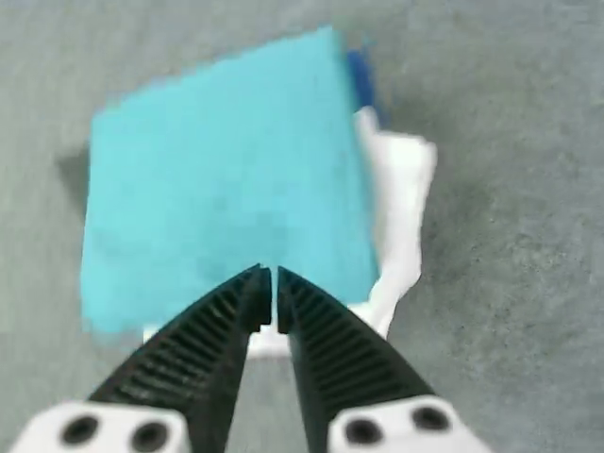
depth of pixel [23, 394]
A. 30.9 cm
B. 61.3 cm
A
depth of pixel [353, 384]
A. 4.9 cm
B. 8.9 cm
B
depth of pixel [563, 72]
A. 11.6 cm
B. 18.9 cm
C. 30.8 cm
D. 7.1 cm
C
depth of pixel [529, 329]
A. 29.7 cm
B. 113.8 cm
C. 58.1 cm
A
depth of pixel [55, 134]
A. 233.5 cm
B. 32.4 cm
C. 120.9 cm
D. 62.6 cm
B
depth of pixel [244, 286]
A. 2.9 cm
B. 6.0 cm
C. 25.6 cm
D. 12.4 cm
D
